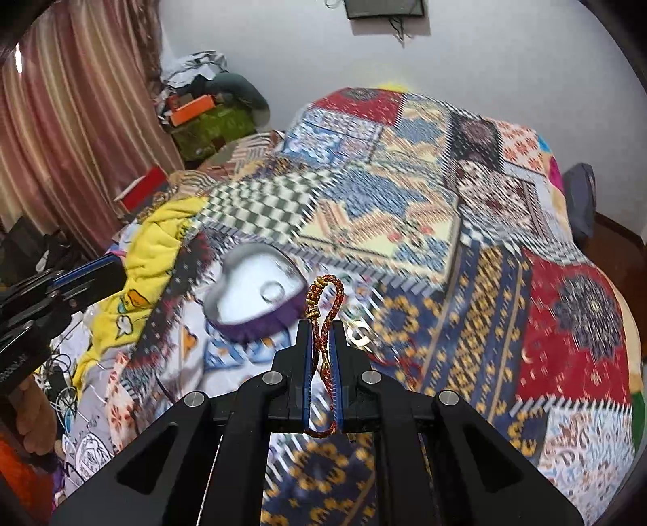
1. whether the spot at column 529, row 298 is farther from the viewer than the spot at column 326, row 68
No.
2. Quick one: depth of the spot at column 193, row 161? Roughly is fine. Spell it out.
One thousand five hundred thirty-three millimetres.
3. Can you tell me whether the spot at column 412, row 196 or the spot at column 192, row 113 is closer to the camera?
The spot at column 412, row 196.
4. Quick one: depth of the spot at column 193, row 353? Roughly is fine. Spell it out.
Two hundred twelve millimetres.
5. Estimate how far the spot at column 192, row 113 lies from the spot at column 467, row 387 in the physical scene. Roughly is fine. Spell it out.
One thousand six hundred seventy-seven millimetres.
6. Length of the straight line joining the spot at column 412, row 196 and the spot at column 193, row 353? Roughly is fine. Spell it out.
Three hundred three millimetres.
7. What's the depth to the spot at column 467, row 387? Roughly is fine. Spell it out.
One hundred sixty-one millimetres.
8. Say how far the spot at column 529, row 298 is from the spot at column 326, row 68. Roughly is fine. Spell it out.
One thousand five hundred thirteen millimetres.
